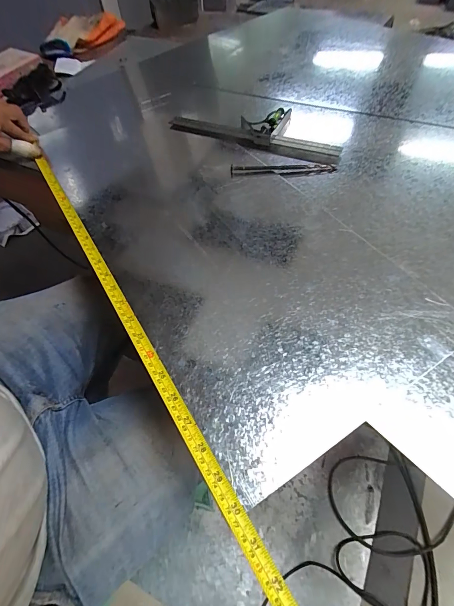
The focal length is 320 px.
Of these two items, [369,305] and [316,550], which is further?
[316,550]

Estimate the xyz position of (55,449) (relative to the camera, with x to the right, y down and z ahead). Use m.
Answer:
(-0.209, 0.178, 0.387)

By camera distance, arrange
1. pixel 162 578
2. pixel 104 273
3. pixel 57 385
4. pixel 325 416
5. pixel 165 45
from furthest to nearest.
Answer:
pixel 165 45
pixel 162 578
pixel 57 385
pixel 104 273
pixel 325 416

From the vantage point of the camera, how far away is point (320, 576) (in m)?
0.721

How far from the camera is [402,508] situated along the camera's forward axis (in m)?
0.787

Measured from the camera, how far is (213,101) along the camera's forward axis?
0.726 m

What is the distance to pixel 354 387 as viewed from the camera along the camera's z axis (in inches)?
11.12

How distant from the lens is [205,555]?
757 millimetres

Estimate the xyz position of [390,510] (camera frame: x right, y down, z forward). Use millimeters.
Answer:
(404, 512, 786)

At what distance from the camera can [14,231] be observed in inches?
59.05

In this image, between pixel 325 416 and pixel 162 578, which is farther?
pixel 162 578

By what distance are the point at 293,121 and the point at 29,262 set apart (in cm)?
167.0

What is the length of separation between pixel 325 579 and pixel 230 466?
71.1 cm

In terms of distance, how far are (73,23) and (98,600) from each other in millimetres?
1319

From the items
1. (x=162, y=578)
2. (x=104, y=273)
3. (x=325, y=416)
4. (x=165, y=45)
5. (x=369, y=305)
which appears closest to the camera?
(x=325, y=416)

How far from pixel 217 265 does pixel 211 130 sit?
318 mm

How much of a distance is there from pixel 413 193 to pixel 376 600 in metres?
0.847

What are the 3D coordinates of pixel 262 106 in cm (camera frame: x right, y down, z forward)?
(7.1, -38.9, 63.1)

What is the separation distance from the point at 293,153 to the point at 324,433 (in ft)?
1.388

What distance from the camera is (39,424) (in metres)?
0.395

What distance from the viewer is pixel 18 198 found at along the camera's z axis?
0.678 metres

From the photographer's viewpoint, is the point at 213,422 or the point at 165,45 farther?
the point at 165,45

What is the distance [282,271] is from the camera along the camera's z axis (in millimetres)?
363
